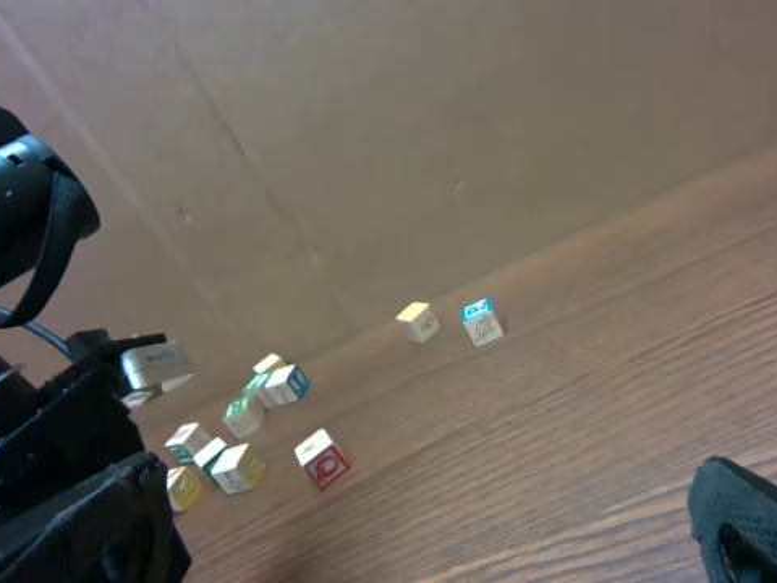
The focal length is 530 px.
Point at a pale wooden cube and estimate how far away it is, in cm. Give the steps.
Position in the image: (240, 467)
Opposite edges: (223, 453), (255, 485)
Span in the image = √((255 - 223)² + (485 - 453)²) = 45 px
Physical span ≈ 4.2 cm
Depth = focal length × physical span / span in the image = 530 × 4.2 / 45 = 49.5 cm
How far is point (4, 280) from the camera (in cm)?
23.2
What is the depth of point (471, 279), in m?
0.64
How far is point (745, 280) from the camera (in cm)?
40.1
